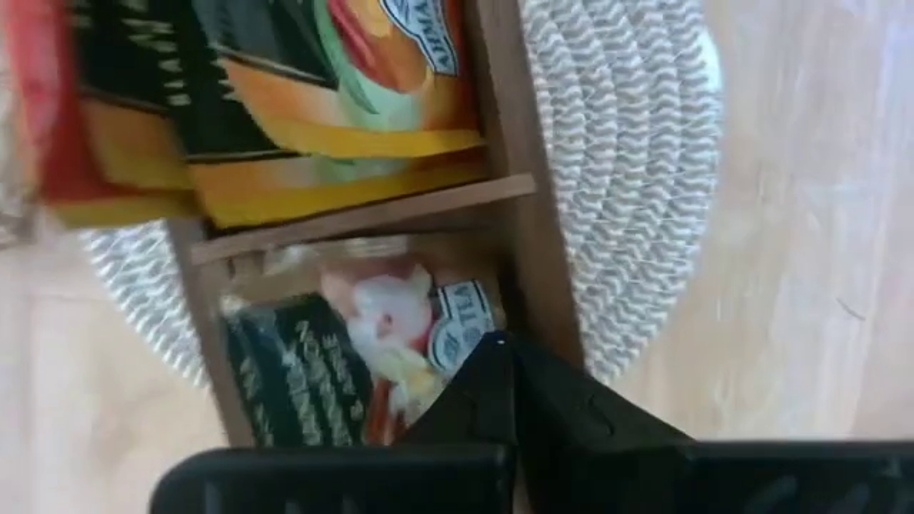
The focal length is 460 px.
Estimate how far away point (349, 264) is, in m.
0.101
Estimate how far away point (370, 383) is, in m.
0.102
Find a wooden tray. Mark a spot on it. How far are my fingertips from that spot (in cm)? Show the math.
Where the fingertips would meet: at (503, 342), depth ≈ 11.0 cm
Wooden tray: at (506, 204), depth ≈ 10.8 cm
Ahead = object depth − fingertip depth = 10.8 − 11.0 = -0.2 cm
Right of the fingertips ≈ 0.0 cm
Down from the fingertips ≈ -3.2 cm
Straight-line distance = √(ahead² + right² + down²) = √((-0.2)² + 0.0² + (-3.2)²) = 3.2 cm
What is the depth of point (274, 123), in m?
0.087
